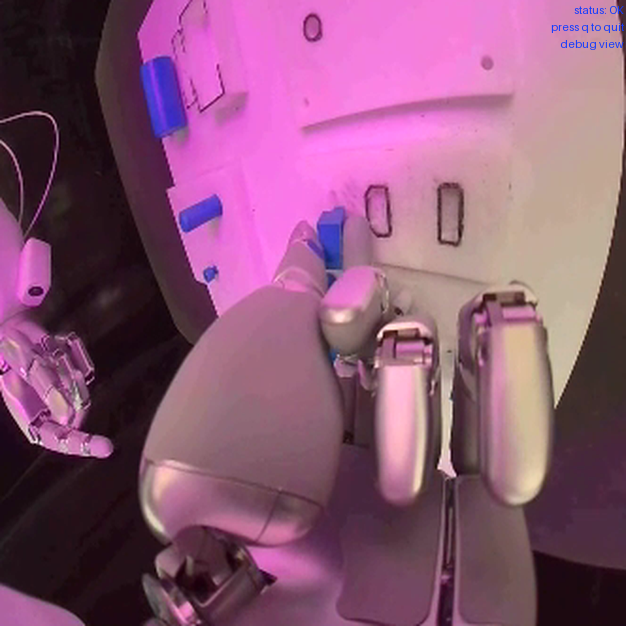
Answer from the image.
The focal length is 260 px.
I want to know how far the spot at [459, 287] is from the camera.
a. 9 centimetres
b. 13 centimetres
b.
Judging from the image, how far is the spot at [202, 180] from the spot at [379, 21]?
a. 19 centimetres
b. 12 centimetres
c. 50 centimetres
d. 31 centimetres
a.
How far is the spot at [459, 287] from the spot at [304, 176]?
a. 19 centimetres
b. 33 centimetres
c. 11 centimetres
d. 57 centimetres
c.
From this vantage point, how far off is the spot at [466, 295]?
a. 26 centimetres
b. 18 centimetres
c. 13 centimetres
c.
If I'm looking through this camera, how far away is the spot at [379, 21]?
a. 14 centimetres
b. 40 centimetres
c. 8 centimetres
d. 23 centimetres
c.
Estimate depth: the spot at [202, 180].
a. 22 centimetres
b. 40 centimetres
a.
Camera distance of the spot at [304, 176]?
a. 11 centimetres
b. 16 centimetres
b.
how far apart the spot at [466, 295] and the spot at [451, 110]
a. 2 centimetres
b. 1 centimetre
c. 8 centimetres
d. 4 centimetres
c.
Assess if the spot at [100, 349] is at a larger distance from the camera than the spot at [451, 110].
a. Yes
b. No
a.
